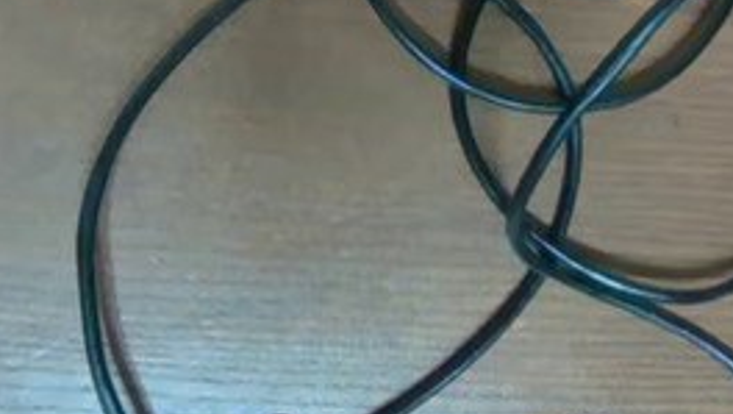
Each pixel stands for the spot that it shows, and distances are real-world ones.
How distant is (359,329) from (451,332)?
2.9 centimetres

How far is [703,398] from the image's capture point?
0.958 feet

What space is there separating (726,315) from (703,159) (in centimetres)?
5.2

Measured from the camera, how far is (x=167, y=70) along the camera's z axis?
0.27 metres

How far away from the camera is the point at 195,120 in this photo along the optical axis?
27.2cm

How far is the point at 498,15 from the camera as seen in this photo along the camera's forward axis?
0.28 meters

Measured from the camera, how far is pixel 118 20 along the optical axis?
0.881 feet

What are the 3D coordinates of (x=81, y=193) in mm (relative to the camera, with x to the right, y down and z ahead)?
(-81, -4, 268)

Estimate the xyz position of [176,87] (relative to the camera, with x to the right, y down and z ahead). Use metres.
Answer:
(-0.056, -0.036, 0.271)

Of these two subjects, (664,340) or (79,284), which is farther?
(664,340)

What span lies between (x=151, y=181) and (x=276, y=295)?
5.0 cm

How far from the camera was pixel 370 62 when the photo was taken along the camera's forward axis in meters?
0.28

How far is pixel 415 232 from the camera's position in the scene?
11.02 inches

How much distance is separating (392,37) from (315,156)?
0.04m

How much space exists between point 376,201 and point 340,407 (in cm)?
6.3

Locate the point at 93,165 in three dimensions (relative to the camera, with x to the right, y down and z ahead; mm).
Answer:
(-78, -13, 268)

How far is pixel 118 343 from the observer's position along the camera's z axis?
0.27 m

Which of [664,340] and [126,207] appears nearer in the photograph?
[126,207]

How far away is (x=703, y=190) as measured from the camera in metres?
0.29

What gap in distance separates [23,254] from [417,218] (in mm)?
114
